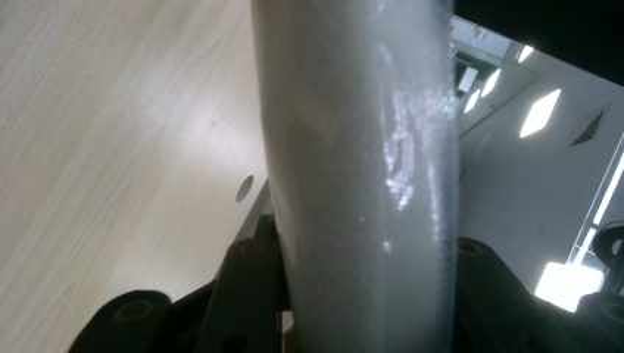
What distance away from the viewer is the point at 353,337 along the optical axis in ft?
0.205

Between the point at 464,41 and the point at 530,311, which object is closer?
the point at 530,311

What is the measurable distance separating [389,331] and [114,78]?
0.216 meters

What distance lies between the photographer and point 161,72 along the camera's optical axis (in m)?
0.237

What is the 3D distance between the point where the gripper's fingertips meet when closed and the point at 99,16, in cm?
16.7

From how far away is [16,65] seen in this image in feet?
0.484

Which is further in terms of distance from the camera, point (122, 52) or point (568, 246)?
point (568, 246)

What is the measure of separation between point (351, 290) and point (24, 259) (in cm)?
23.2

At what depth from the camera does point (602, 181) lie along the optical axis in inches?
73.83

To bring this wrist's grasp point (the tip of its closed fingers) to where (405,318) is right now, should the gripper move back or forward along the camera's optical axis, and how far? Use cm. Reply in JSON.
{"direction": "back", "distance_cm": 5.0}

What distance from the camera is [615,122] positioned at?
1954 mm

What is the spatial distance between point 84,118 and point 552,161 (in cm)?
271.1

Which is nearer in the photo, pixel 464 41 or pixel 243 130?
pixel 243 130

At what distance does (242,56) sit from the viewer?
0.336 meters

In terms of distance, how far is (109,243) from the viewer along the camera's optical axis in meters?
0.268

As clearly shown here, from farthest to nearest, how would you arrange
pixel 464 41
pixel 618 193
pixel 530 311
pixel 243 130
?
pixel 464 41 > pixel 618 193 > pixel 243 130 > pixel 530 311

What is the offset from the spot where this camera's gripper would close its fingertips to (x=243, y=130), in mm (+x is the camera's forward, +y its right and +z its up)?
(309, -98, 67)

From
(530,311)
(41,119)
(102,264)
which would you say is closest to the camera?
(530,311)

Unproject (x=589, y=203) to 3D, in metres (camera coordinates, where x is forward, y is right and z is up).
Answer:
(1.881, 1.647, -0.162)

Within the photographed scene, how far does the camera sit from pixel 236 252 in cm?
7.7

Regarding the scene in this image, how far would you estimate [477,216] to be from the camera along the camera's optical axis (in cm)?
258.8

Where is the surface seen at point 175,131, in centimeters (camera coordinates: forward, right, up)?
(28.7, -12.2, 4.0)

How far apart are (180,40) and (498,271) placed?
253 millimetres

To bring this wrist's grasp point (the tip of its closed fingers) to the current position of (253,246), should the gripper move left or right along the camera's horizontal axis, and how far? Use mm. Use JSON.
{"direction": "left", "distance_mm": 23}

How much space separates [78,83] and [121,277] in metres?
0.206

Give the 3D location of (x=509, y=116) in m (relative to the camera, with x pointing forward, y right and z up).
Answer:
(2.731, 1.705, 0.512)

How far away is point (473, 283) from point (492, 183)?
2.904 meters
